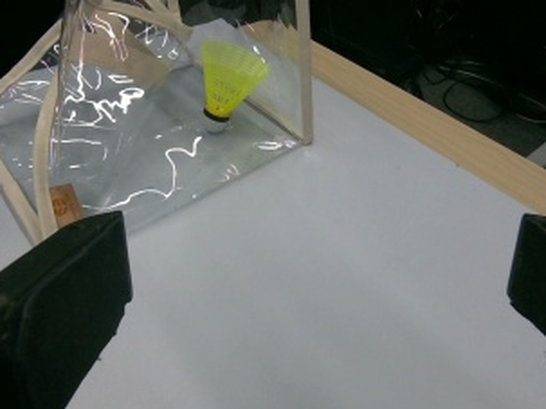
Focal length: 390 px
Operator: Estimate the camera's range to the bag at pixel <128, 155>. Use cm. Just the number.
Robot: 37
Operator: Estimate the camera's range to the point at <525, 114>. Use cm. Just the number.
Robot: 155
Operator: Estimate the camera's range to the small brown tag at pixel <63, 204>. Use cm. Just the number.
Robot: 29
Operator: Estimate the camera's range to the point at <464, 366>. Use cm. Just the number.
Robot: 24
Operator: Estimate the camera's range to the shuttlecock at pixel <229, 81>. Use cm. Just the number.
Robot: 36
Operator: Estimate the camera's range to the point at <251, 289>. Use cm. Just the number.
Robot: 28
